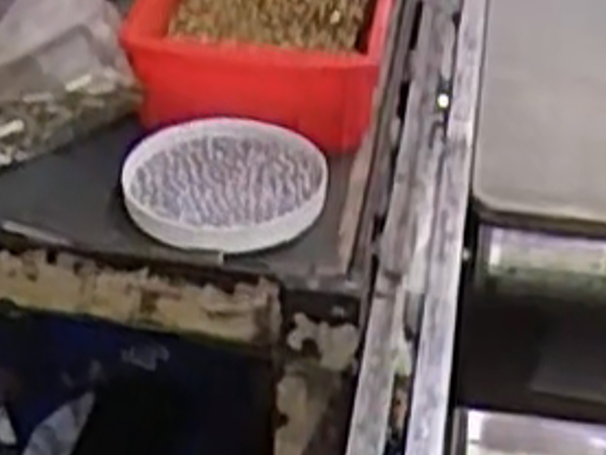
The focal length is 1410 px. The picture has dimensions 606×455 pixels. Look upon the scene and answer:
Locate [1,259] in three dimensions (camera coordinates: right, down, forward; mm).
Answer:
(-139, 15, 643)

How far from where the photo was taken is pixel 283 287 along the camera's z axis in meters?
0.639

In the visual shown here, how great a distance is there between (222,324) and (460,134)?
20.1cm

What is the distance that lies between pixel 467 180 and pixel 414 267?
5.8 centimetres

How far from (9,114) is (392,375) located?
9.05 inches

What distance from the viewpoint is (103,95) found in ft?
2.257

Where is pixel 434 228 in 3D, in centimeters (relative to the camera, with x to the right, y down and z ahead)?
(6.6, 0.1, 70.3)

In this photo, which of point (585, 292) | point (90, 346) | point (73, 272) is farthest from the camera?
point (90, 346)

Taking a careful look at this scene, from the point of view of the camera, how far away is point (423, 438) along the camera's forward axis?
0.593 m

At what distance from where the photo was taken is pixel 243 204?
27.00 inches

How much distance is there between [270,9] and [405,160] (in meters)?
0.119

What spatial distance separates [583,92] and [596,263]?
0.475ft

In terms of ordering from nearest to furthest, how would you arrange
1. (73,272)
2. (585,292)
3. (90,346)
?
(73,272) < (585,292) < (90,346)

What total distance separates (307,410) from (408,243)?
93 mm

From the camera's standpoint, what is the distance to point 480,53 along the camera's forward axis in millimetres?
819

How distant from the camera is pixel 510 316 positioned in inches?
29.71

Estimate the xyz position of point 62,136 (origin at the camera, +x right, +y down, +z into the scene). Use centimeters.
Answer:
(-11.9, -4.5, 69.5)

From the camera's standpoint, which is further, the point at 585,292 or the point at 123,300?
the point at 585,292

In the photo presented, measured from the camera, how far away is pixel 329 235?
65.8 cm

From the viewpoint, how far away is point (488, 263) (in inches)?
28.56

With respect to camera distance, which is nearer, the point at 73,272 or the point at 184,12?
the point at 73,272

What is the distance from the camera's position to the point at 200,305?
25.44 inches

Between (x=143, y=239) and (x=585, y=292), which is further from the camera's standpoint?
(x=585, y=292)
